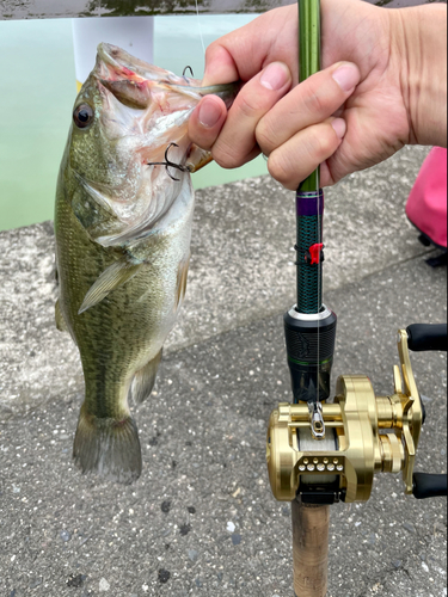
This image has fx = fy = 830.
### Determine the distance from the point at (100, 313) to the largemouth bass at (123, 241). (Unit: inches) Use a full sentence.
The point at (100, 313) and the largemouth bass at (123, 241) are 1.9 inches apart.

### The point at (100, 313) — depth in inches? Use a full sentence.
The point at (100, 313) appears at a camera distance of 19.6 inches.

### Need depth of the largemouth bass from the camera. (Unit: inches) Use a full sentence.
The camera is separated from the largemouth bass by 19.0 inches.

### quick check: the point at (436, 482) or the point at (447, 505) closer to cam? Use a full sentence.
Of the point at (436, 482) and the point at (447, 505), the lower depth value goes to the point at (436, 482).

